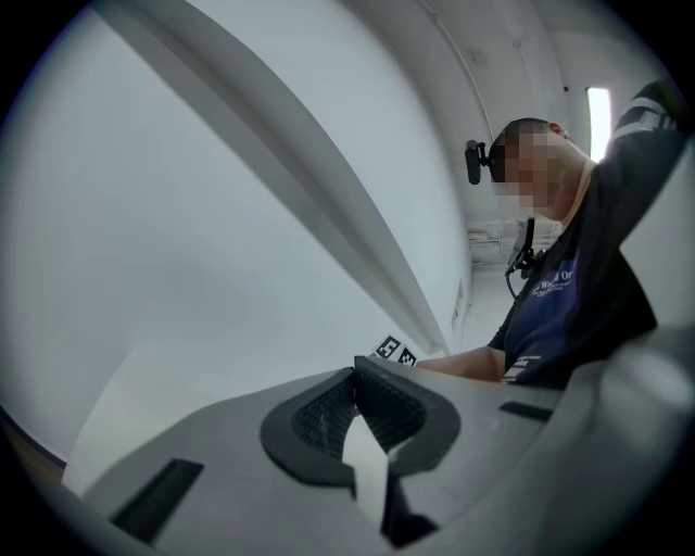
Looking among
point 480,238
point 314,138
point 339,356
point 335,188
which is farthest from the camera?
point 480,238

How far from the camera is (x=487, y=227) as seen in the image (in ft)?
5.987

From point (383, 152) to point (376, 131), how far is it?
0.087m

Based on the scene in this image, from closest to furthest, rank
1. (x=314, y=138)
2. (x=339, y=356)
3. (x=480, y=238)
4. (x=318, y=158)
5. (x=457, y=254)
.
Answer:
1. (x=314, y=138)
2. (x=318, y=158)
3. (x=339, y=356)
4. (x=457, y=254)
5. (x=480, y=238)

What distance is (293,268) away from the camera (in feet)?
1.651

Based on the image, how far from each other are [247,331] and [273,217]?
1.119ft

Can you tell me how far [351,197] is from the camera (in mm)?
521

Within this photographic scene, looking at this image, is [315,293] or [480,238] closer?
[315,293]

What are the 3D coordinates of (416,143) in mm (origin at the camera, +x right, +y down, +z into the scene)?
(378, -762, 748)

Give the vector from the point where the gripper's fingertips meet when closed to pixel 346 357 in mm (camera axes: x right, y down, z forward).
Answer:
(-24, 314, 582)

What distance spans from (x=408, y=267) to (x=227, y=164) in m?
0.751

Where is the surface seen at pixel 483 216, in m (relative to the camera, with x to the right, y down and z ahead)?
(1.773, -0.797, 1.750)

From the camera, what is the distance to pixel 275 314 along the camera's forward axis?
46.6 centimetres

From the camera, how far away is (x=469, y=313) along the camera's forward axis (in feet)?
7.167

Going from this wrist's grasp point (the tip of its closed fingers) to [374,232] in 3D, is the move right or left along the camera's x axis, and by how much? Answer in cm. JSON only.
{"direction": "right", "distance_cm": 8.5}

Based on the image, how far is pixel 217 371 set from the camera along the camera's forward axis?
0.342 meters

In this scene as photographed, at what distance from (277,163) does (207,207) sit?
25.2 centimetres

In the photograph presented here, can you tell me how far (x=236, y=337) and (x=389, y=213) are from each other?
0.629 meters

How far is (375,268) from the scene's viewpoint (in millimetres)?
804

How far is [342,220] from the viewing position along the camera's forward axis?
63.3cm

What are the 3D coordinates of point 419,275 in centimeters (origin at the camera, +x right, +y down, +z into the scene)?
(34.6, -0.6, 78.0)

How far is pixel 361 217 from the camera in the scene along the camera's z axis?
591mm

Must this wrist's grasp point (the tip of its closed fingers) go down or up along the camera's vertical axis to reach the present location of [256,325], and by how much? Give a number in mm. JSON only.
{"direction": "down", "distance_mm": 89}

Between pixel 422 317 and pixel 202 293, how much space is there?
1.254 m

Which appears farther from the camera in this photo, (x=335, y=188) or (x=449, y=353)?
(x=449, y=353)

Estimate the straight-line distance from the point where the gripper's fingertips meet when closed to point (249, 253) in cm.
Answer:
42.9

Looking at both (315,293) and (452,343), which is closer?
(315,293)
